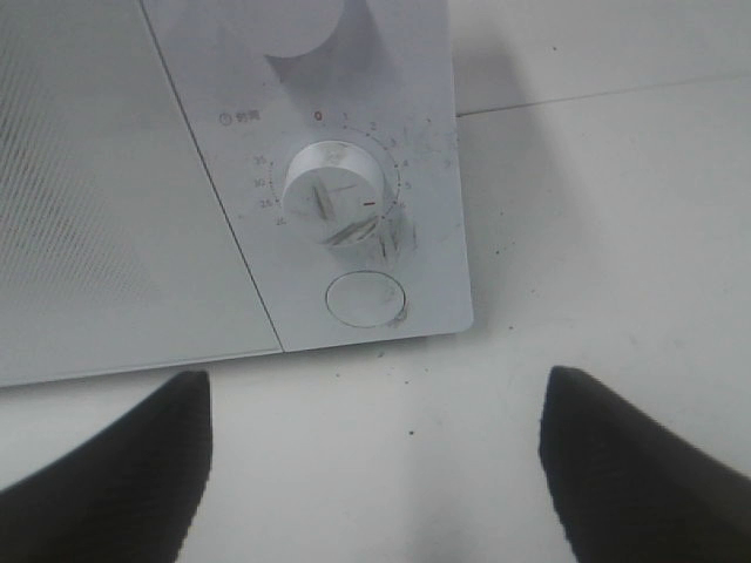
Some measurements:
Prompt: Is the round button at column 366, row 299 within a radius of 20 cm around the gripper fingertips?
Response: yes

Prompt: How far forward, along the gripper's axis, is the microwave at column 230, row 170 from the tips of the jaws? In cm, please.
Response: 11.6 cm

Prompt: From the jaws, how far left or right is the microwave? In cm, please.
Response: left: 5.2 cm

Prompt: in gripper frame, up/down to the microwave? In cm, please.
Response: up: 2.5 cm

